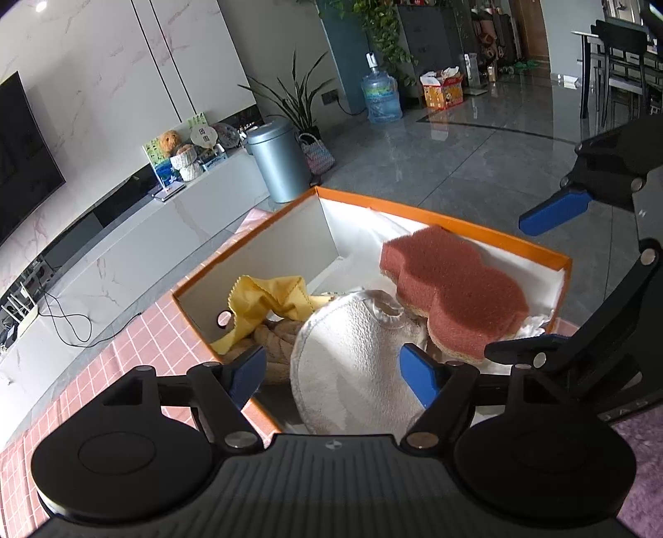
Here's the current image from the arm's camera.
the point at 311,146/the point at 245,500 closer to camera = point at 245,500
the white quilted cloth at 352,356 depth value (mm) = 193
estimated 3D distance, the point at 311,146 to the white quilted cloth at 352,356 (mm) = 1631
closer to viewer the point at 244,292 vs the point at 425,88 = point at 244,292
depth reading for the point at 288,27 (mm) = 1549
the point at 380,491/the point at 414,103 farther from lens = point at 414,103
